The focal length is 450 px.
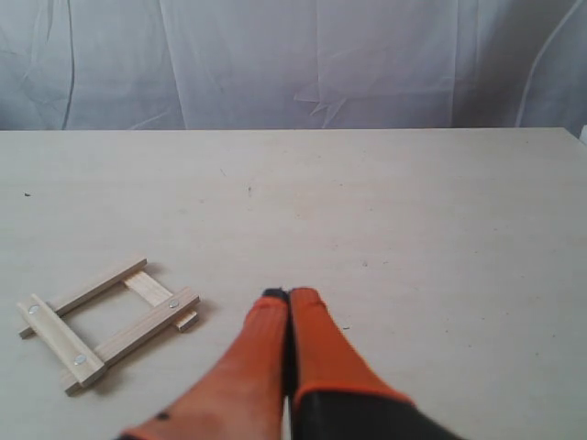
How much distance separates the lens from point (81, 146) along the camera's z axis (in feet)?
2.22

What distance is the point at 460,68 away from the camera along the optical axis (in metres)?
0.76

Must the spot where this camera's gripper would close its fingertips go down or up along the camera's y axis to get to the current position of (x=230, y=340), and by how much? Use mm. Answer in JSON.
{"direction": "down", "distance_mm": 76}

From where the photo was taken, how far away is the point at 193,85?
81.2cm

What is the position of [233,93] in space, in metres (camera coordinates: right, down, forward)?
(-0.106, -0.195, 0.813)

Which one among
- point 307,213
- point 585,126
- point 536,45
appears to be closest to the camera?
point 307,213

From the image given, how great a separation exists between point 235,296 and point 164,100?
0.55m

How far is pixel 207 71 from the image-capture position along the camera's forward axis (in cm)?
79.5

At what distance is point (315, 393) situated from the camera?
0.233 feet

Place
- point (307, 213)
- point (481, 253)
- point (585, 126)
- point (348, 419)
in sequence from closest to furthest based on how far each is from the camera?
point (348, 419)
point (481, 253)
point (307, 213)
point (585, 126)

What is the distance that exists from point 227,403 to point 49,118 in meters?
0.95

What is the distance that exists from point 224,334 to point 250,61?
546mm

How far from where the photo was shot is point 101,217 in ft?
1.66

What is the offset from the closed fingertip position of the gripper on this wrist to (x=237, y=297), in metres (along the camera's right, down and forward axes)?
(-0.047, 0.051, 0.271)

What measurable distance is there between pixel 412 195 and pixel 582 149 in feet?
0.90

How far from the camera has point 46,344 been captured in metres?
0.35

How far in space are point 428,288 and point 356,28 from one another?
49.7 cm

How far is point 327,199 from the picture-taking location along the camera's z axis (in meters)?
0.52

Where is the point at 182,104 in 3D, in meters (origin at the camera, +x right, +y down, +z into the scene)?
(-0.201, -0.180, 0.832)

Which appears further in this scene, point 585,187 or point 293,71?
point 293,71

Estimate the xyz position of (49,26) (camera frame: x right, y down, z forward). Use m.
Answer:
(-0.413, -0.300, 0.777)

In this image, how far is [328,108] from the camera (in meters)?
0.81

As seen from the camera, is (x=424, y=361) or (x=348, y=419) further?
(x=424, y=361)

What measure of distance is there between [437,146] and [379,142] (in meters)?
0.08

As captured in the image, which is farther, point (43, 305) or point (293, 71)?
point (293, 71)

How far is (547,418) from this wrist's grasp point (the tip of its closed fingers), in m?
0.26

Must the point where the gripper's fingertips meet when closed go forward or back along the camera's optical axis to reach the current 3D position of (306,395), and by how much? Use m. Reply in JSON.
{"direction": "back", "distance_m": 0.047}
